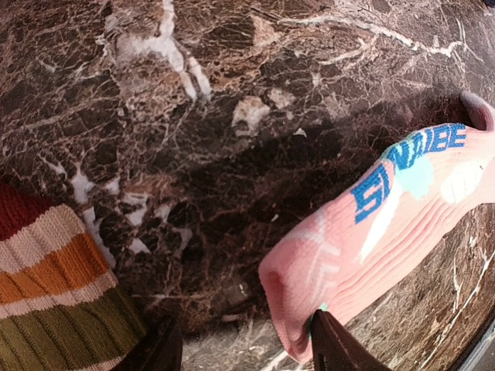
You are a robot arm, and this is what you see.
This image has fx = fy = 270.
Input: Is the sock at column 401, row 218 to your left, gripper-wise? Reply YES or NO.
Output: NO
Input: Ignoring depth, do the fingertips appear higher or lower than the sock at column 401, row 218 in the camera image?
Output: The fingertips are lower in the camera image.
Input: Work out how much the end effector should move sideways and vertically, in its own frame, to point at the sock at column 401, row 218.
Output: Move the gripper 7.8 cm right and 2.5 cm up.
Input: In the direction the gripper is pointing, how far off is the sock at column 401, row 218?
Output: Still 3.8 cm.
